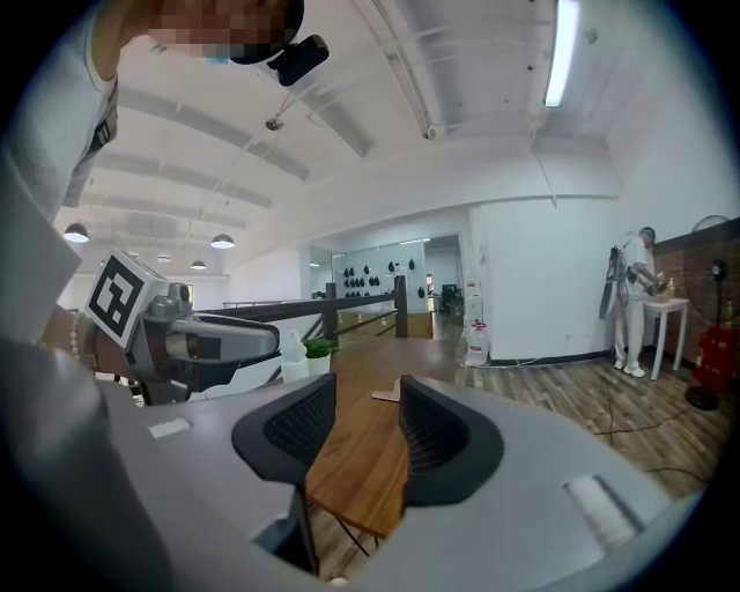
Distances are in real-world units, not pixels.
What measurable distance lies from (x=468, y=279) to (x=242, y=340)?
348.4cm

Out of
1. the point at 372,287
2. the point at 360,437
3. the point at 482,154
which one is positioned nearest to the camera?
the point at 360,437

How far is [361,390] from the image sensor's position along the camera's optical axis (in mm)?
529

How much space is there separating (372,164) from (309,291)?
2991 millimetres

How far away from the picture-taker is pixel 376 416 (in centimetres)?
39.1

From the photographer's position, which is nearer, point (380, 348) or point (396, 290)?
point (380, 348)

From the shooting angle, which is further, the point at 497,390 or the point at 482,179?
the point at 482,179

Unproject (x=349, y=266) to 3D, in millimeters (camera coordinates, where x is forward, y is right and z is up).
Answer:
(5133, -519, 727)

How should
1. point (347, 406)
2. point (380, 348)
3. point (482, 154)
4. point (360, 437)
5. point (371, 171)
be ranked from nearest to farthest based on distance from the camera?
point (360, 437) < point (347, 406) < point (380, 348) < point (482, 154) < point (371, 171)

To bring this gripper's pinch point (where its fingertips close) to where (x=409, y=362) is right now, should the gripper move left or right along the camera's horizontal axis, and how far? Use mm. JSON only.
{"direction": "right", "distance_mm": 194}

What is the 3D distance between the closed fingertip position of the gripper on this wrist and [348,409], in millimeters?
422

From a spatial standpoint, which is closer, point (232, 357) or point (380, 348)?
point (232, 357)

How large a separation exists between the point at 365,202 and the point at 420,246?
2.00m

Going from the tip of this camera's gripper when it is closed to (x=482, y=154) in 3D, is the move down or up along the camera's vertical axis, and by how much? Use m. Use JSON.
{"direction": "up", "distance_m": 1.952}

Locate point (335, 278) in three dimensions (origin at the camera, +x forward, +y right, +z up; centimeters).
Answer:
(525.8, -95.4, 39.5)

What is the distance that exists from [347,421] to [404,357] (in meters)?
0.46

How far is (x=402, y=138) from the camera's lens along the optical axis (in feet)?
7.46

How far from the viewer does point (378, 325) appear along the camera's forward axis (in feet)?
13.57

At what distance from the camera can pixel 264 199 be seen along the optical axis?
152.20 inches

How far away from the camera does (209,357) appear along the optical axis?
11.8 cm

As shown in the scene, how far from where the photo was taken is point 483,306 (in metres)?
2.55

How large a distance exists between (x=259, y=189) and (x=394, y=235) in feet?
11.66

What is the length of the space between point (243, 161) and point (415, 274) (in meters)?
4.47

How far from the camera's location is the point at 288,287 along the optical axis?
3.87m

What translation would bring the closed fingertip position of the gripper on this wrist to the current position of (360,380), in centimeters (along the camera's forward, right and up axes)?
(48.5, -1.9, -27.2)

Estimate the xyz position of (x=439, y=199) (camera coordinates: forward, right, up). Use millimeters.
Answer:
(2133, 991, 1251)

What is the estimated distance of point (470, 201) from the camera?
1.94m
